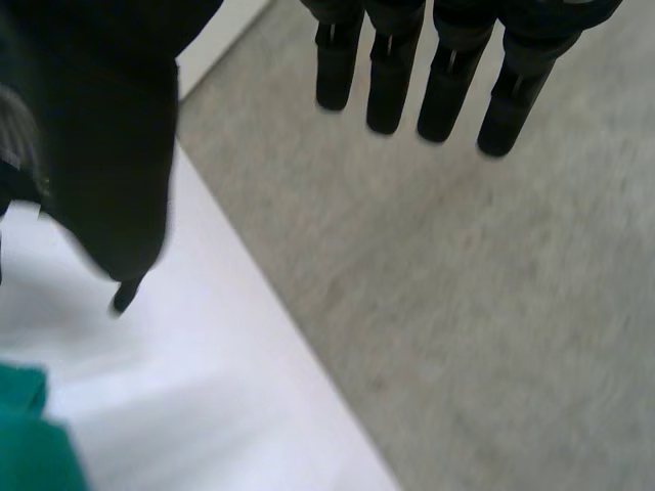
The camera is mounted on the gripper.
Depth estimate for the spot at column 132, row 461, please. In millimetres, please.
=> 357
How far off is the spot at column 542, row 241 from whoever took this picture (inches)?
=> 24.8
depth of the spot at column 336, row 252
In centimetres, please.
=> 77.3
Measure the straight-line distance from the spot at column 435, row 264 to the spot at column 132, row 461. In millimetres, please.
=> 520
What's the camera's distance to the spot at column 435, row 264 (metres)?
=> 0.695
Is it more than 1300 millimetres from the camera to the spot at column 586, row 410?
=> nope
